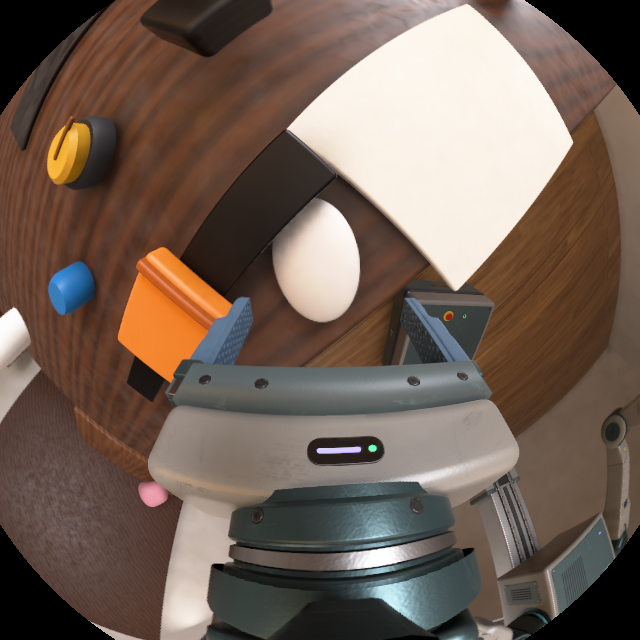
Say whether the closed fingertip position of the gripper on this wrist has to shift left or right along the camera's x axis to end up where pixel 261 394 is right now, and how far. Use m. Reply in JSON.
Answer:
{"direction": "left", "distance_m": 0.024}

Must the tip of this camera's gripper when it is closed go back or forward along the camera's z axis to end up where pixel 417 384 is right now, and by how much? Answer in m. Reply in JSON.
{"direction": "back", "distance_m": 0.094}

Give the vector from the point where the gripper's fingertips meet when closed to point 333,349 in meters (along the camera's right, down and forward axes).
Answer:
(0.069, 0.170, 1.089)

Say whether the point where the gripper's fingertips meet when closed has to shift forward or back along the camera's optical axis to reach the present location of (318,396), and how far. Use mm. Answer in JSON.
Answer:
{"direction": "back", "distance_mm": 97}

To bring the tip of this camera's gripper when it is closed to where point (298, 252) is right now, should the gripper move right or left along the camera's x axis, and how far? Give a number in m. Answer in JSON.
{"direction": "left", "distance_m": 0.026}

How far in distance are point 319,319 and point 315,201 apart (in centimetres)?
12.7

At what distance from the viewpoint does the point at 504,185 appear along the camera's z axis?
0.565 ft

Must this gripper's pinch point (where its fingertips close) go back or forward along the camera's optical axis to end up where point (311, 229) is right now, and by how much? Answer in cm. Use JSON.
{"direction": "forward", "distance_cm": 3.0}

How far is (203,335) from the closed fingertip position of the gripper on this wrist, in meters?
0.114

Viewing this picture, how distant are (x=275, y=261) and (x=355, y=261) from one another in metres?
0.080

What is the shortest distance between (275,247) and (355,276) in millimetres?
84

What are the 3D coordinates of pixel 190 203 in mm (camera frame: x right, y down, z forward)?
(-144, -129, 203)

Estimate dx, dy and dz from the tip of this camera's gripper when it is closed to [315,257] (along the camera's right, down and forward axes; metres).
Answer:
(-0.010, -0.050, 0.043)

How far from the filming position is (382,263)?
24.6cm

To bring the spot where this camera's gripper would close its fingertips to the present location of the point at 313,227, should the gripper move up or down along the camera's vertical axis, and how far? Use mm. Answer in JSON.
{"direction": "up", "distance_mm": 75}

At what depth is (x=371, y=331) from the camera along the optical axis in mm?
1196

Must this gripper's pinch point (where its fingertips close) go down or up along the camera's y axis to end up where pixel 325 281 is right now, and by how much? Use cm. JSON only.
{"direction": "up", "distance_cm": 2.9}

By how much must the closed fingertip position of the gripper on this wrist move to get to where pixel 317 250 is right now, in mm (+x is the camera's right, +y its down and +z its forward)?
(-8, -56, 39)

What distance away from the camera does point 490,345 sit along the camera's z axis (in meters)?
1.284

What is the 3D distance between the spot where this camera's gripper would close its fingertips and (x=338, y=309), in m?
0.081
